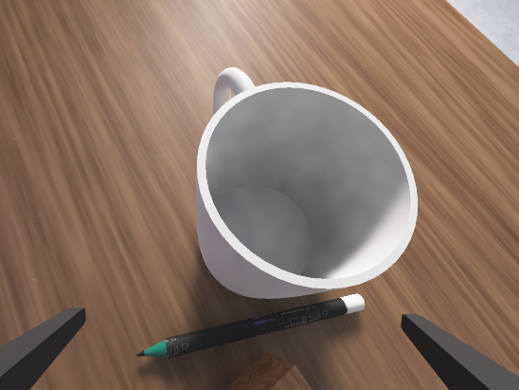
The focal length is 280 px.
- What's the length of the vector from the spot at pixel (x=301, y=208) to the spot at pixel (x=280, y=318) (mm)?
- 73mm
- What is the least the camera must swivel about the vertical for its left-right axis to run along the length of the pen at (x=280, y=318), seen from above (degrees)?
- 13 deg
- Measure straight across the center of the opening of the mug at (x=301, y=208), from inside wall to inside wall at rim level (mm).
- 78mm
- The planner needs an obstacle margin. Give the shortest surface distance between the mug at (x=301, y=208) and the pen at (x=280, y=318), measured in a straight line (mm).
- 9mm
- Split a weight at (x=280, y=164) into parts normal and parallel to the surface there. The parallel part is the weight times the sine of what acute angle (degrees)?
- 87 deg
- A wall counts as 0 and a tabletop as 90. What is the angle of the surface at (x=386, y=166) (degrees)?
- 0 deg
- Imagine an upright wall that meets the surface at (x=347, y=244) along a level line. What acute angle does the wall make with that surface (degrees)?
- 2 deg
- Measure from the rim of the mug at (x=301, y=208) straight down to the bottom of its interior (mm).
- 88mm
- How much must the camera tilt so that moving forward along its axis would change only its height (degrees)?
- 27 deg
